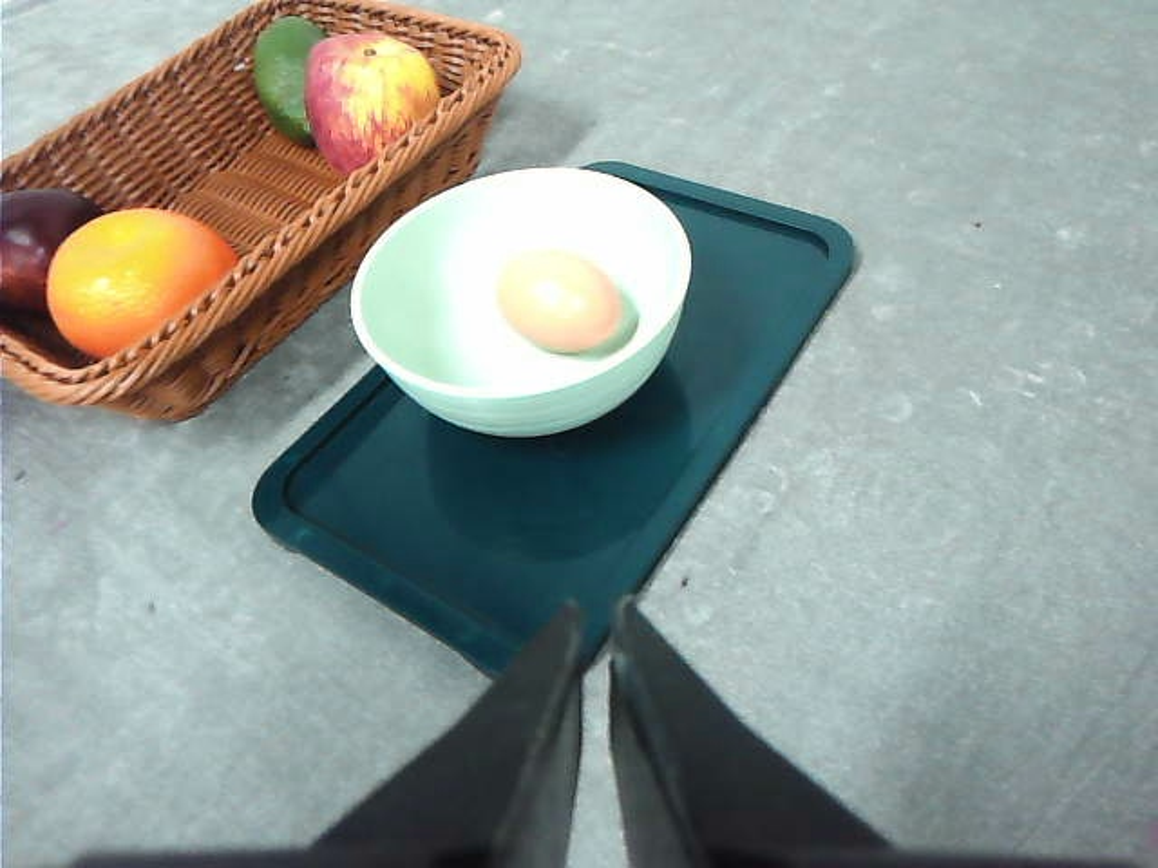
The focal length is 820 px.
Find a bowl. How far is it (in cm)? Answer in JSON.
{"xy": [424, 306], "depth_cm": 35.5}
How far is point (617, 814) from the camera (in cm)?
25.5
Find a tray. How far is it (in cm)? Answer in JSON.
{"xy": [467, 532], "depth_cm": 31.9}
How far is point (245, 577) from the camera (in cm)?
32.1
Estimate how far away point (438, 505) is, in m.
0.329
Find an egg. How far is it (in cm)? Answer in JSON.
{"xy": [561, 302], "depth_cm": 34.0}
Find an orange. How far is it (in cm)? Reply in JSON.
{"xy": [134, 266], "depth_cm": 34.2}
